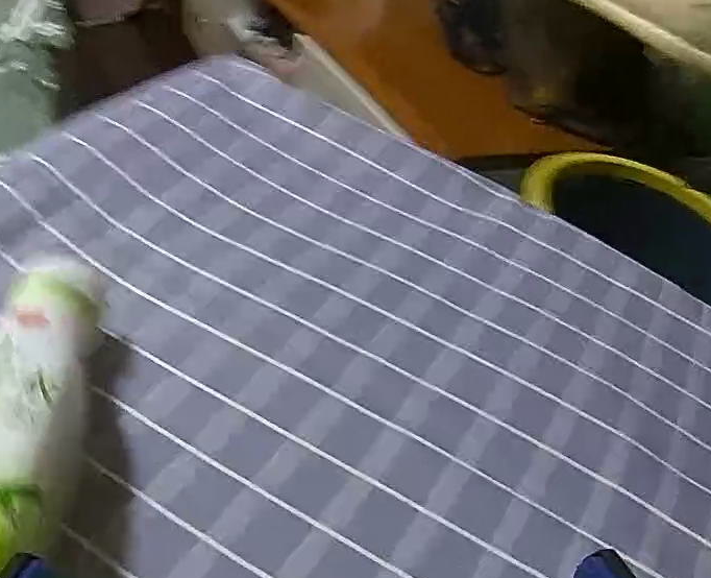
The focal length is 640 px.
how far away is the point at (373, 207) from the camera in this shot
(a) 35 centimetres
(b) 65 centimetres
a
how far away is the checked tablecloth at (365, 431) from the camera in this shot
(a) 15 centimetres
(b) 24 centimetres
b
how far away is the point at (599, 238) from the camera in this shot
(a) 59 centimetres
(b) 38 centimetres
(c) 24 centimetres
a
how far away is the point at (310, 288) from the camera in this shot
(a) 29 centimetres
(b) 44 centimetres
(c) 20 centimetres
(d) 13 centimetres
a
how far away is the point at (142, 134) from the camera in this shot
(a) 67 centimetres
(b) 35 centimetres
b
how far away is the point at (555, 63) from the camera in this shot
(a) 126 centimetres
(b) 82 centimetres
b
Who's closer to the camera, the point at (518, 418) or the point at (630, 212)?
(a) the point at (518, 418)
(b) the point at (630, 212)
a
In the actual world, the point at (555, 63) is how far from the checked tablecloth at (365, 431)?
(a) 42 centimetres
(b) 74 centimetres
b
